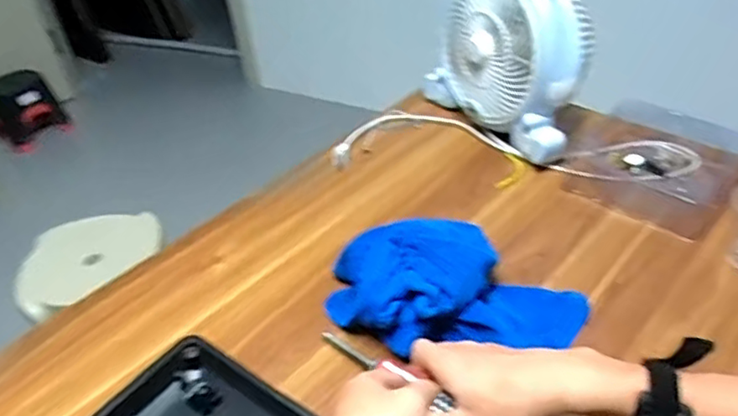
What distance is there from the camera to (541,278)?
0.662 meters

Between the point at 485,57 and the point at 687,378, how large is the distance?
507 millimetres

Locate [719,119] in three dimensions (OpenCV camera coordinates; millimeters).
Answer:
(446, -113, 785)

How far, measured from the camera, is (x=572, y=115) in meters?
0.920

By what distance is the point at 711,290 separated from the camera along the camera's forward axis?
2.041ft

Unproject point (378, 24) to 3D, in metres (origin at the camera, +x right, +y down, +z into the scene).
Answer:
(0.032, -0.600, 2.022)

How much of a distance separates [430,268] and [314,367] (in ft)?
0.476

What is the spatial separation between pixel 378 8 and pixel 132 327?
1.546m

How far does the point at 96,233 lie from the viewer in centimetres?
121.8

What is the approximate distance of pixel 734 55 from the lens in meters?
0.738

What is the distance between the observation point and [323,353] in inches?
23.17

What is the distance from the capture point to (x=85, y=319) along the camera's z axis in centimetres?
65.5

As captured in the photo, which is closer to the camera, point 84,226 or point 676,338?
point 676,338

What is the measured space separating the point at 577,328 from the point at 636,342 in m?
0.061

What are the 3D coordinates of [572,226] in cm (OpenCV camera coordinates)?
(23.9, 2.1, 72.5)

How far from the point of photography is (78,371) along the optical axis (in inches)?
23.93

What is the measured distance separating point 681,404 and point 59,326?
23.27 inches

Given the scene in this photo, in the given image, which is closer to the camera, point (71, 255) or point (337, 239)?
point (337, 239)

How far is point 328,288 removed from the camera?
2.165ft

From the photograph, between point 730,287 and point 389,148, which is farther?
point 389,148

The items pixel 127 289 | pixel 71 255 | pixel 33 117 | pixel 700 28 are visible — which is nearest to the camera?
pixel 127 289

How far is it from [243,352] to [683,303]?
0.438 meters

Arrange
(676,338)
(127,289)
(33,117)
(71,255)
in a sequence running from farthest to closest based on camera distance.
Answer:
1. (33,117)
2. (71,255)
3. (127,289)
4. (676,338)
